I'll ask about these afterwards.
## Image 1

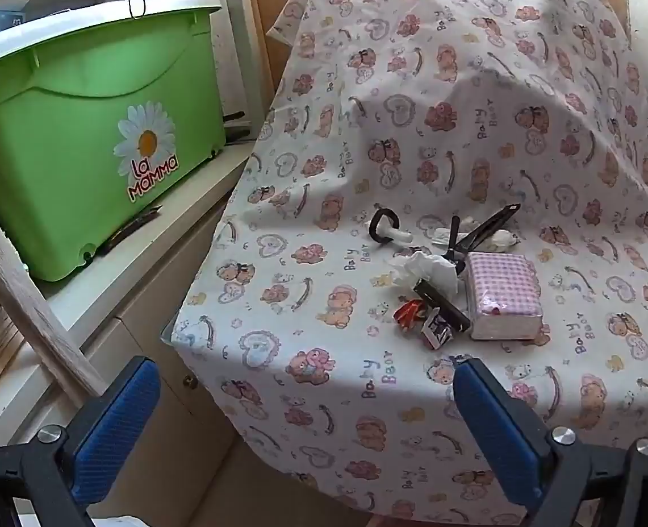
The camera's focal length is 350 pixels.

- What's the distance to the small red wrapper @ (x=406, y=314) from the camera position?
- roughly 241 millimeters
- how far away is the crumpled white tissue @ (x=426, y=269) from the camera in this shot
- roughly 238 millimeters
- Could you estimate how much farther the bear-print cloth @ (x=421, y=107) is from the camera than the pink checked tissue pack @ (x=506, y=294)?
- roughly 92 millimeters
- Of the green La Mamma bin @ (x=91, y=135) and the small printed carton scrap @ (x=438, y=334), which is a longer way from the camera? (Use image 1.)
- the green La Mamma bin
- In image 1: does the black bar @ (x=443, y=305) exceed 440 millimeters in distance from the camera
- no
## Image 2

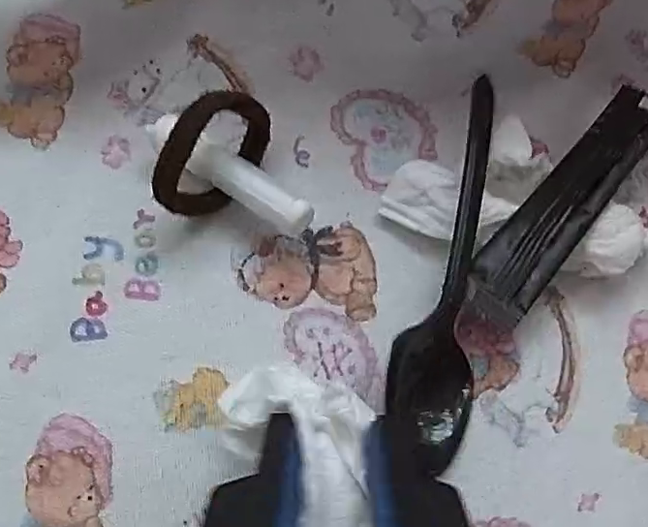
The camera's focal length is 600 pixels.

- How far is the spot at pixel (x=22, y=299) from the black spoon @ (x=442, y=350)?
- roughly 111 millimeters
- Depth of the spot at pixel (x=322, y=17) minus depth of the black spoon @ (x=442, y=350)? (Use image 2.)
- roughly 22 millimeters
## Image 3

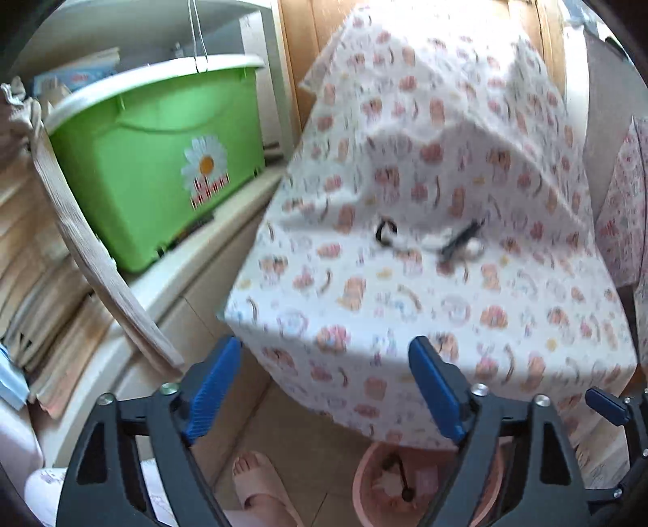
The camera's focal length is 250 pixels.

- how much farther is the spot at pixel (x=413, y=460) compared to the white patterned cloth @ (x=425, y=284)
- roughly 149 millimeters
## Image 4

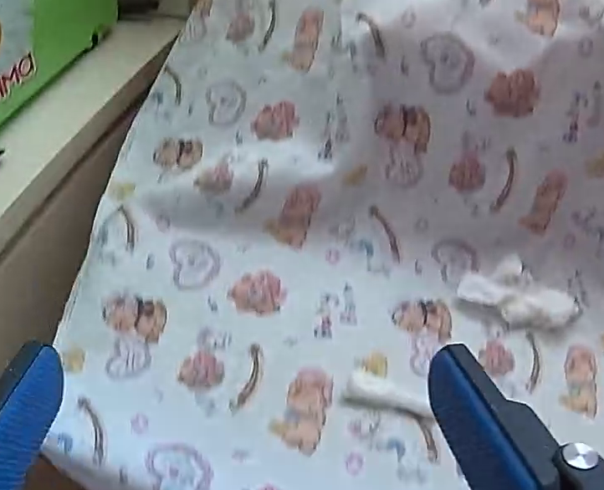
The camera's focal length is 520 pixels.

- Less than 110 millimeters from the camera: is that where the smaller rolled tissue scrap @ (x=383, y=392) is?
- no
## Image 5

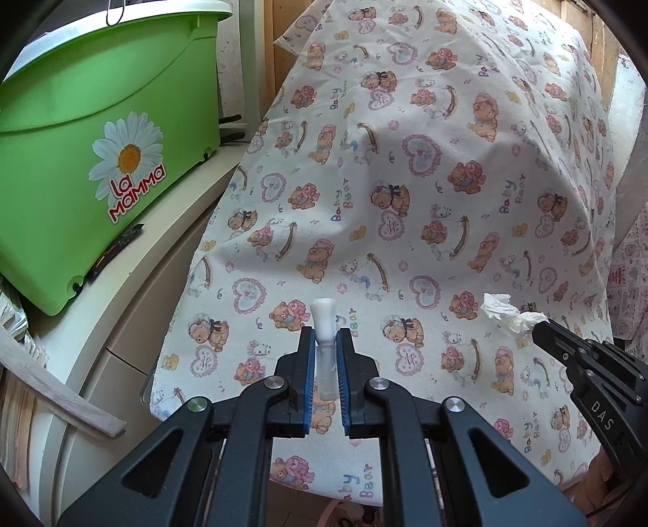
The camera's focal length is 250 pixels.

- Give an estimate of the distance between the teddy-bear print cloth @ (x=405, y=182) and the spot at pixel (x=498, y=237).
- roughly 103 millimeters
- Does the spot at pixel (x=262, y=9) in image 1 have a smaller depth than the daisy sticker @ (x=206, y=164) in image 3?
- no
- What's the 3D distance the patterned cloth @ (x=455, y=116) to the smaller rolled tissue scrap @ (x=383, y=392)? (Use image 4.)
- roughly 163 millimeters
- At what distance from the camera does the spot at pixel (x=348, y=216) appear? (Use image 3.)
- roughly 342 millimeters
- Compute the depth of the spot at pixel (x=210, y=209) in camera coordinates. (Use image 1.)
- roughly 460 millimeters
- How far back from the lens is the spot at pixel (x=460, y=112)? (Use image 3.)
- roughly 240 millimeters
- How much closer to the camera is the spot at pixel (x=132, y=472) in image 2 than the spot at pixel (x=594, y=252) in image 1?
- 151 millimeters
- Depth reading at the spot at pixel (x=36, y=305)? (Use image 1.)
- roughly 221 millimeters
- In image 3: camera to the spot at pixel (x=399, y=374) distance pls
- roughly 204 millimeters
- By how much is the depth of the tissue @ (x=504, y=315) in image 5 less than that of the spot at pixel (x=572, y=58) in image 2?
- 37 millimeters
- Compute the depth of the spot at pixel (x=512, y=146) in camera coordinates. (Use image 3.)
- roughly 227 millimeters
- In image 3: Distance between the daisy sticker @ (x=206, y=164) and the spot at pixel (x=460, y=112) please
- roughly 394 millimeters
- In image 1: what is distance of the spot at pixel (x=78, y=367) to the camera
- roughly 249 millimeters
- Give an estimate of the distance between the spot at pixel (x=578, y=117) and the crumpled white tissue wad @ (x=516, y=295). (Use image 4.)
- roughly 113 millimeters
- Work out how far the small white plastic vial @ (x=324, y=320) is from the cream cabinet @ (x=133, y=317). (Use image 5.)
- roughly 246 millimeters
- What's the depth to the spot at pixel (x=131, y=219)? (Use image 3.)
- roughly 254 millimeters
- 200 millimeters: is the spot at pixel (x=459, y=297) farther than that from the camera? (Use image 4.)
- yes
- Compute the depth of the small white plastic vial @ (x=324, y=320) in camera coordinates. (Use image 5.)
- roughly 116 millimeters
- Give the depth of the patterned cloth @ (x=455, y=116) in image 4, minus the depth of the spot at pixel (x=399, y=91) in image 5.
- 111 millimeters
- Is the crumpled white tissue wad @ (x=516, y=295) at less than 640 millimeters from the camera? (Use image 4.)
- yes
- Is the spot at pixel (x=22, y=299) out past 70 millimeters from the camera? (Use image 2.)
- yes
